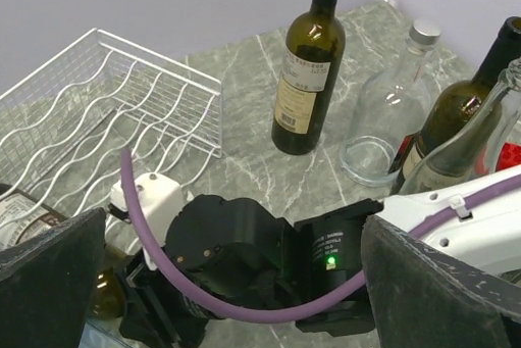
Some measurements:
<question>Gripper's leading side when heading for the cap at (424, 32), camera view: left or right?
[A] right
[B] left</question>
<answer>[A]</answer>
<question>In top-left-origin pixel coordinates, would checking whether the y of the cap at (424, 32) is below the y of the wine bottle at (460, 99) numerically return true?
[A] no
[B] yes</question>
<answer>[B]</answer>
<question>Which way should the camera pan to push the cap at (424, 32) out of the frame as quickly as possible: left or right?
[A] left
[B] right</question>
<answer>[A]</answer>
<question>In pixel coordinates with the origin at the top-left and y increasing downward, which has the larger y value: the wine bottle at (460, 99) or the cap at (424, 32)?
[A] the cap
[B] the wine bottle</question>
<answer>[B]</answer>
